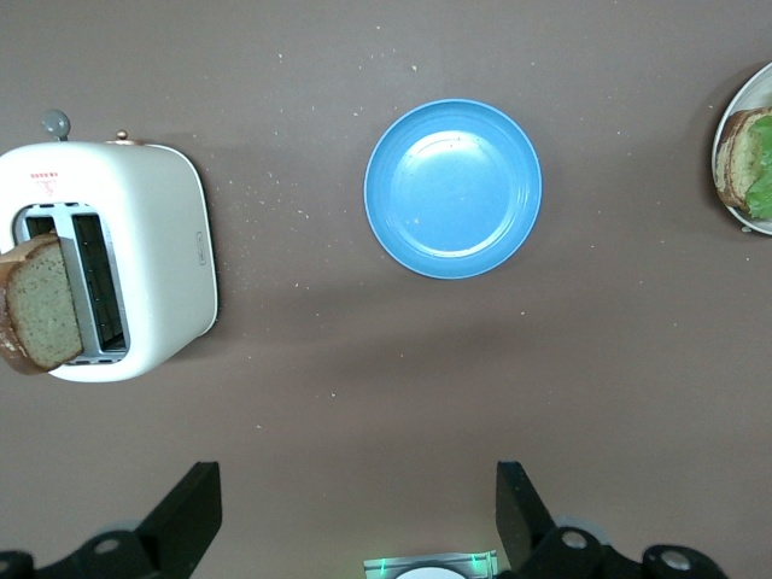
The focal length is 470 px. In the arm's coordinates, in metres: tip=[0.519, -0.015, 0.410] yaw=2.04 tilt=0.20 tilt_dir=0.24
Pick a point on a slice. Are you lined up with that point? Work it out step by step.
Slice: at (39, 322)
Spot straight below the gripper: (395, 252)
Offset right in the image ~ -0.289 m
Offset up in the image ~ -0.017 m
Image right, in the arm's axes = (cos(yaw), sin(yaw)) = (cos(2.04), sin(2.04)) = (-0.452, 0.892)
Image up, in the arm's axes = (-sin(yaw), cos(yaw)) = (-0.892, -0.452)
Move = offset right * image right + offset up * image up = -0.289 * (-0.452, 0.892) + (-0.017) * (-0.892, -0.452) = (0.146, -0.250) m
Target = tip + move = (0.519, -0.015) + (0.146, -0.250) = (0.665, -0.265) m
Distance to move = sqrt(0.146**2 + (-0.250)**2) = 0.290 m
Lined up (within 0.02 m)? 0.290 >= 0.02, so no
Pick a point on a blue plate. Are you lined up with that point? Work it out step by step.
Blue plate: at (454, 175)
Spot straight below the gripper: (395, 252)
Offset right in the image ~ 0.068 m
Offset up in the image ~ 0.085 m
Image right, in the arm's axes = (cos(yaw), sin(yaw)) = (cos(2.04), sin(2.04)) = (-0.452, 0.892)
Image up, in the arm's axes = (-sin(yaw), cos(yaw)) = (-0.892, -0.452)
Move = offset right * image right + offset up * image up = 0.068 * (-0.452, 0.892) + 0.085 * (-0.892, -0.452) = (-0.107, 0.022) m
Target = tip + move = (0.519, -0.015) + (-0.107, 0.022) = (0.412, 0.007) m
Distance to move = sqrt((-0.107)**2 + 0.022**2) = 0.109 m
Lined up (within 0.02 m)? 0.109 >= 0.02, so no
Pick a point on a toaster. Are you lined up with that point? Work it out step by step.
Toaster: at (122, 202)
Spot straight below the gripper: (395, 252)
Offset right in the image ~ -0.232 m
Offset up in the image ~ 0.075 m
Image right, in the arm's axes = (cos(yaw), sin(yaw)) = (cos(2.04), sin(2.04)) = (-0.452, 0.892)
Image up, in the arm's axes = (-sin(yaw), cos(yaw)) = (-0.892, -0.452)
Move = offset right * image right + offset up * image up = -0.232 * (-0.452, 0.892) + 0.075 * (-0.892, -0.452) = (0.038, -0.241) m
Target = tip + move = (0.519, -0.015) + (0.038, -0.241) = (0.557, -0.256) m
Distance to move = sqrt(0.038**2 + (-0.241)**2) = 0.244 m
Lined up (within 0.02 m)? 0.244 >= 0.02, so no
